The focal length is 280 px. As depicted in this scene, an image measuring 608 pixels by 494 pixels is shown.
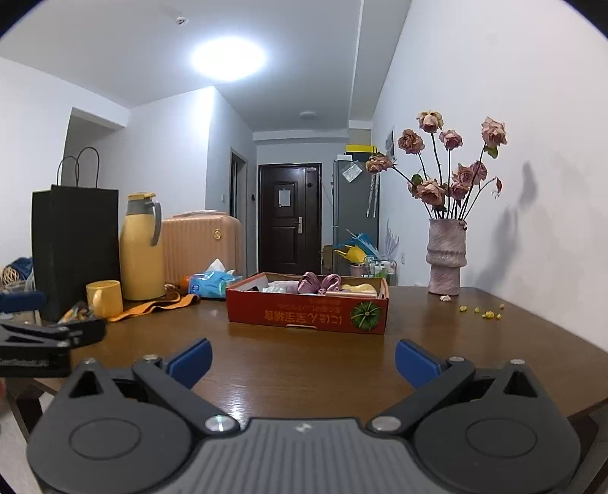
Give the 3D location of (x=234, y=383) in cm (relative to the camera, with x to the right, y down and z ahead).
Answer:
(-9.2, 14.2, 34.1)

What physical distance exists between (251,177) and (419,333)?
185.43 inches

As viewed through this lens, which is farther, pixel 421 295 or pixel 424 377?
pixel 421 295

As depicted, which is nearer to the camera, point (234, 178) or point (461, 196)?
point (461, 196)

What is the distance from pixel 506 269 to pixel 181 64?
3.266 metres

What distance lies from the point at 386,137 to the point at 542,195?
7.884 feet

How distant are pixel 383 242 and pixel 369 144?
1670 mm

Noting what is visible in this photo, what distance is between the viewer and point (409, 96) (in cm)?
167.4

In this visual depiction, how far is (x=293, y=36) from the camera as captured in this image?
1895mm

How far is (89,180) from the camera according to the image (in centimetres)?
303.4

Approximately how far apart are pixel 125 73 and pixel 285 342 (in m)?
3.389

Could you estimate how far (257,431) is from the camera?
0.053 m

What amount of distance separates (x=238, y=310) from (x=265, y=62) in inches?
114.91

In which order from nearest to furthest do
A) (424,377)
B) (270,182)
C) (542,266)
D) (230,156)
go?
(424,377), (542,266), (230,156), (270,182)

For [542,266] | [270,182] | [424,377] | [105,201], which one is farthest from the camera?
[270,182]

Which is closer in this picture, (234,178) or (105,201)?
(105,201)

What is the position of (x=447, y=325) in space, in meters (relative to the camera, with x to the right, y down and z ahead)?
(0.312, 0.111, 0.556)

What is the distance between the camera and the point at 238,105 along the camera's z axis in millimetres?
3441

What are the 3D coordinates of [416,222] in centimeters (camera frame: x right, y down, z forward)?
(76.8, -35.8, 182.4)

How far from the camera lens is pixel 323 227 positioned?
16.777ft

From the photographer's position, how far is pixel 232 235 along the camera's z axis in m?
0.884

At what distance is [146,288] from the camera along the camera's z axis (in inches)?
28.60

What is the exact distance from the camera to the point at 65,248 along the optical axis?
490mm
